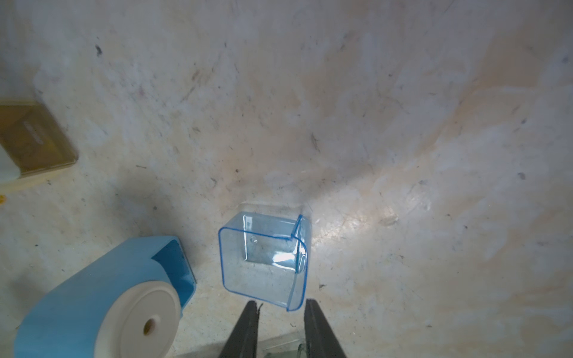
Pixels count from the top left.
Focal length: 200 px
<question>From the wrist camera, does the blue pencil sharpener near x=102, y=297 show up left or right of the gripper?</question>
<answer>It's left for the blue pencil sharpener near x=102, y=297.</answer>
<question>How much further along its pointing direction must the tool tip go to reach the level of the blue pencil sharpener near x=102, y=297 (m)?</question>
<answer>0.011 m ahead.</answer>
